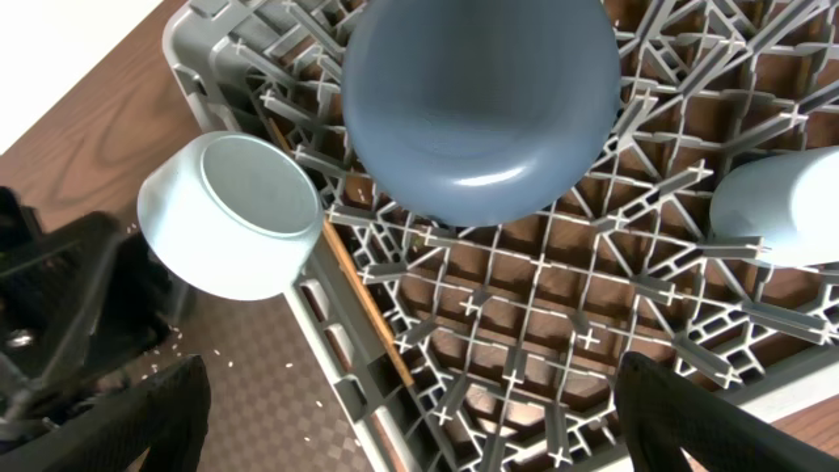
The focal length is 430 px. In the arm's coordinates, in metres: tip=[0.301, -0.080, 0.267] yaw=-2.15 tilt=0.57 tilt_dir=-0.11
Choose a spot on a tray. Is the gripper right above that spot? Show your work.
Tray: pixel (517, 302)
Where the gripper would land: (506, 299)
Error right in the image ~ 0.008 m
Error up in the image ~ -0.002 m
Image right, in the arm's axes = (cos(yaw), sin(yaw)) = (cos(-2.15), sin(-2.15)) = (-0.547, -0.837)
Image up, in the arm's axes = (-sin(yaw), cos(yaw)) = (0.837, -0.547)
Move = error right * image right + error up * image up = 0.008 * (-0.547, -0.837) + (-0.002) * (0.837, -0.547) = (-0.006, -0.006) m
Target = tip + move = (0.301, -0.080) + (-0.006, -0.006) = (0.295, -0.086) m
Distance to move = sqrt((-0.006)**2 + (-0.006)**2) = 0.008 m
Lined up (within 0.02 m)? 0.008 < 0.02, so yes
